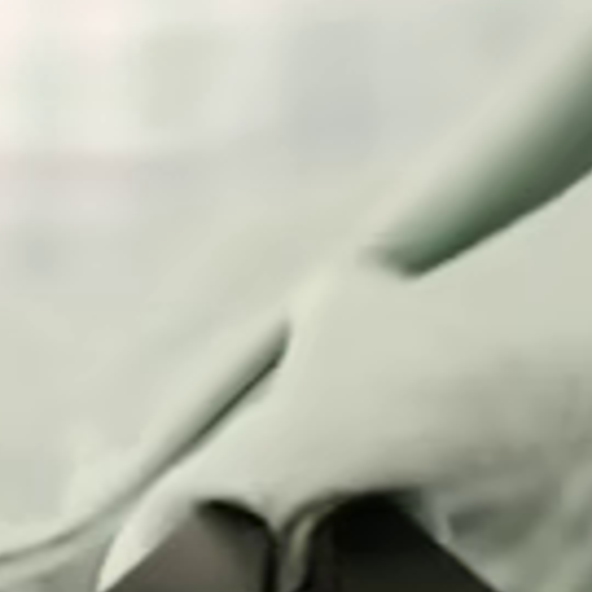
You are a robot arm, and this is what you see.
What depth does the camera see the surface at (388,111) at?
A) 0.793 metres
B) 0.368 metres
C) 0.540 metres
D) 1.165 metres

B

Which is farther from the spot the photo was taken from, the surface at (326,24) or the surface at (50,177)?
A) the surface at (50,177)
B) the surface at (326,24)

A

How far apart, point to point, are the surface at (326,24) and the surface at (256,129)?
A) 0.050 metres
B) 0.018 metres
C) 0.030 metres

A

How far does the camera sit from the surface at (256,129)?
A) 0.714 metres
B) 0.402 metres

B

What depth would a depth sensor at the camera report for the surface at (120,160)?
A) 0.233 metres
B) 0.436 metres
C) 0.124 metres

B

